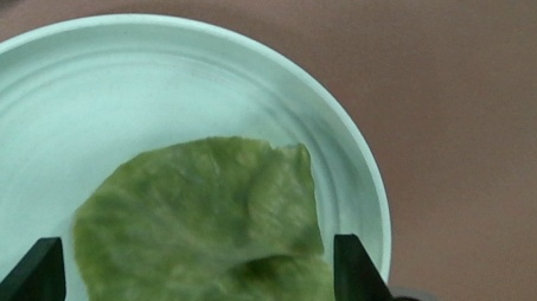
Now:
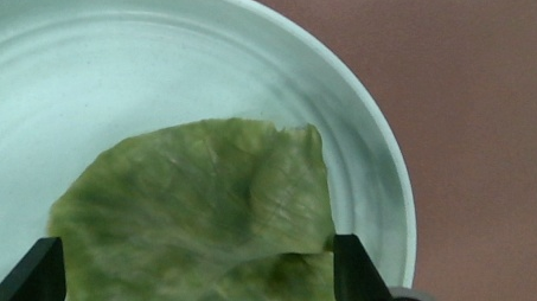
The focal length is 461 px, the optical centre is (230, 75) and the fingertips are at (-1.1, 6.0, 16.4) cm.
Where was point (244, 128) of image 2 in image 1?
[244, 146]
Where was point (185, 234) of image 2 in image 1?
[191, 236]
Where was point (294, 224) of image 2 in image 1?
[285, 230]
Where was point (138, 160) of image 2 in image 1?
[152, 172]
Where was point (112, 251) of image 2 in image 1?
[127, 250]
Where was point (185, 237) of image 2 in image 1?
[191, 239]
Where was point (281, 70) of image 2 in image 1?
[276, 95]
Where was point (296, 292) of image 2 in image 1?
[287, 288]
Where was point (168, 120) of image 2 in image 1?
[178, 136]
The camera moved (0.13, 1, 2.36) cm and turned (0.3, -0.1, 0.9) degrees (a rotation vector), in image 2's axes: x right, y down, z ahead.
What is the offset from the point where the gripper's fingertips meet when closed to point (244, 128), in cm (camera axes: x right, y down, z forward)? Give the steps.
Same point in image 1: (244, 146)
Lens distortion: small
Corrected for the turn = (244, 146) rotated by (-0.3, 0.1, -0.9) degrees = (246, 148)
Parallax in y = 148 - 128 = 20 px
Pixels from centre = 148 - 75 = 73 px
Depth = (focal length * move down - pixels from centre * move ahead) / parallax = (461 * 1 - 73 * 2.36) / 20 = (461 - 172.28) / 20 = 288.72 / 20 = 14.4 cm
Right of the camera = (x - centre x) * depth / focal length = (244 - 230) * 14.4 / 461 = 0.4 cm
Down from the camera = (y - centre y) * depth / focal length = (128 - 75) * 14.4 / 461 = 1.7 cm
From the fingertips = (right, down, depth) - fingertips = (0.4, 1.7, 14.4) - (-1.1, 6.0, 16.4) = (1.5, -4.3, -2.0) cm
Would the fingertips close on that exact spot? no
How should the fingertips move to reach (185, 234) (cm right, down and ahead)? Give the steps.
Same point in image 1: (191, 236)
Lens distortion: small
Corrected for the turn = (191, 236) rotated by (-0.3, 0.1, -0.9) degrees = (194, 239)
Parallax in x = 194 - 185 = 9 px, too small to triangulate
Depth: about 15.2 cm
Right of the camera = (x - centre x) * depth / focal length = (185 - 230) * 15.2 / 461 = -1.5 cm
Down from the camera = (y - centre y) * depth / focal length = (234 - 75) * 15.2 / 461 = 5.2 cm
From the fingertips = (right, down, depth) - fingertips = (-1.5, 5.2, 15.2) - (-1.1, 6.0, 16.4) = (-0.4, -0.8, -1.2) cm
Would the fingertips close on that exact spot? yes
